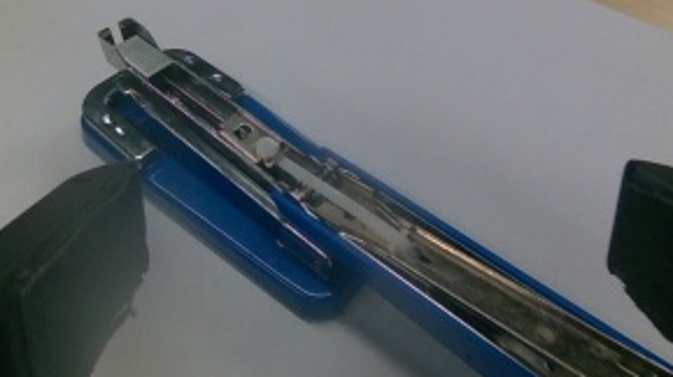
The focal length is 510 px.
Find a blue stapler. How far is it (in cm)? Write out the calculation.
Position in the image: (315, 229)
Edges: (334, 315), (410, 200)
Size in pixels = sqrt((410 - 334)^2 + (315 - 200)^2) = 138 px
True size ≈ 4.4 cm
Distance from the camera = focal length * true size / size in pixels = 510 * 4.4 / 138 = 16.3 cm
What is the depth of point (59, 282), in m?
0.063
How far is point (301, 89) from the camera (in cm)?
22.8
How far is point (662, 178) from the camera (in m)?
0.083
